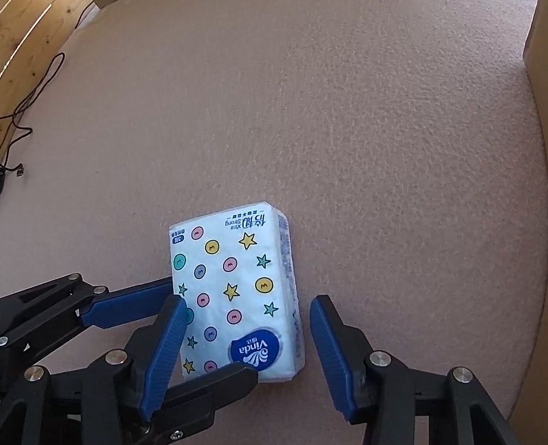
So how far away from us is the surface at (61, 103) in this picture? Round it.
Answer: around 12 in
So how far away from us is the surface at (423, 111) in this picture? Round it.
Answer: around 5 in
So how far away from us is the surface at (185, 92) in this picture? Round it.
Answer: around 8 in
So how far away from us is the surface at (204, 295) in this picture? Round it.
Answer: around 5 in
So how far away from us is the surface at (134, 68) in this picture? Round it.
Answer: around 9 in
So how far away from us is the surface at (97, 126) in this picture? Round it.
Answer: around 9 in
